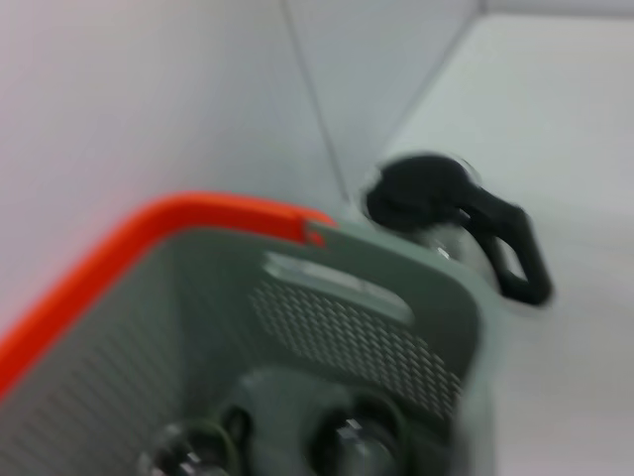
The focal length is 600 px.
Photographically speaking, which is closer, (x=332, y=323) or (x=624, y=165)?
(x=332, y=323)

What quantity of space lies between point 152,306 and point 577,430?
30.6cm

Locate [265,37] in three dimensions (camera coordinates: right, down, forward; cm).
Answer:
(-3.5, -16.2, 47.8)

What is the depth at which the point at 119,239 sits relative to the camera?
0.39 m

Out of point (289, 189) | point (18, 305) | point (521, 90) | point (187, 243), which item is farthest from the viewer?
point (521, 90)

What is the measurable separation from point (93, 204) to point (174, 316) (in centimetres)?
10.5

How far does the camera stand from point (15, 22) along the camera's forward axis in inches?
12.65

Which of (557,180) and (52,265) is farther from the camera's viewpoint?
(557,180)

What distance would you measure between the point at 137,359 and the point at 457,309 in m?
0.24

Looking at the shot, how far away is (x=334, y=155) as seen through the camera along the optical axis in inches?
23.54

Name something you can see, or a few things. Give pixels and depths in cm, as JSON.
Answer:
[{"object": "orange strip", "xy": [150, 233], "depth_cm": 40.3}]

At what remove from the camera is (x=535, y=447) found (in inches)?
16.41

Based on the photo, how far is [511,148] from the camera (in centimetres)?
61.1

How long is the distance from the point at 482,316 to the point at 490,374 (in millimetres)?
27

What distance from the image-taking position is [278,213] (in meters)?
0.35

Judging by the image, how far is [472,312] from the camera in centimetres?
28.5

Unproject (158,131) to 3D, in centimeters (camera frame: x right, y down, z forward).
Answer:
(-10.4, -7.6, 41.5)

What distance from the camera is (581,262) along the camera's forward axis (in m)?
0.50
